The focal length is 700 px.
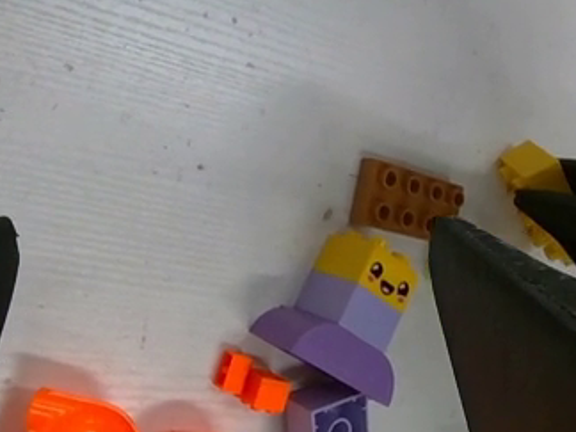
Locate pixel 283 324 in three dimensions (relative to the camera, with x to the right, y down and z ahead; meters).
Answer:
(-0.002, 0.045, 0.297)

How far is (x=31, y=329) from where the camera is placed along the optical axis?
0.823 feet

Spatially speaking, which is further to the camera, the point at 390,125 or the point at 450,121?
the point at 450,121

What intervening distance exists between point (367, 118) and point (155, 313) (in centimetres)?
13.5

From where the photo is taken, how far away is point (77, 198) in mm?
255

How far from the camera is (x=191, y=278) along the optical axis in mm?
287

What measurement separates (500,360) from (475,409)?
1.7cm

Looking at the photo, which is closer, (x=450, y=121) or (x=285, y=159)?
(x=285, y=159)

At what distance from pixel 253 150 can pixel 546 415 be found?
21.1 cm

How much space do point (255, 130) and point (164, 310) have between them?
84mm

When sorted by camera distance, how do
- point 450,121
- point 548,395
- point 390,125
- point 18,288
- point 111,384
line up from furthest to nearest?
point 450,121 > point 390,125 > point 111,384 > point 18,288 > point 548,395

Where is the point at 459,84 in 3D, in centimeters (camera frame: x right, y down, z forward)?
(9.0, -6.9, 36.7)

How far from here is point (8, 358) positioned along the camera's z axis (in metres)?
0.247

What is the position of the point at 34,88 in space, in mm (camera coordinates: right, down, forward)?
(-91, -46, 241)

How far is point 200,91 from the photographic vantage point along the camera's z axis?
279 mm

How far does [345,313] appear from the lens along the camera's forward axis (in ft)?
0.971

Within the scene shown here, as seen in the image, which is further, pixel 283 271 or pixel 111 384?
pixel 283 271

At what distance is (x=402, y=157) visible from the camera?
349 mm

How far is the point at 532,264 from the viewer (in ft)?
0.379

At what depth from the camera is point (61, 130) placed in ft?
0.814

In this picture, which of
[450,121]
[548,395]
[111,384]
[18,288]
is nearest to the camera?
[548,395]

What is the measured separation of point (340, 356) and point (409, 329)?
78 mm

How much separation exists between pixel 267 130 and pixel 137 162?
6.2cm
